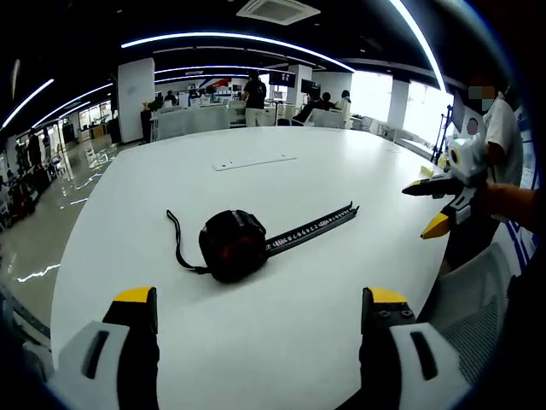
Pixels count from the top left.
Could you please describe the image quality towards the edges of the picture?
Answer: Dark corners with fisheye distortion.
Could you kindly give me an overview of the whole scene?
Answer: A large white table in an office-like room holds a black tape measure with its blade partly pulled out, and a thin flat strip lies further back. A person on the right is holding a device with yellow-tipped fingers. Behind the table there are people, desks, windows and linear ceiling lights.
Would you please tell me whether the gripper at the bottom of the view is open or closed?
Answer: The gripper is open, with its two fingers spread wide apart.
What's the z-distance of the spot at (x=233, y=245) from the camera in cm? Don't use digits.
Answer: twenty centimetres
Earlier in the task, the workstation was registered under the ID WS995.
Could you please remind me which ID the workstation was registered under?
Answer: The workstation was registered under the ID WS995.
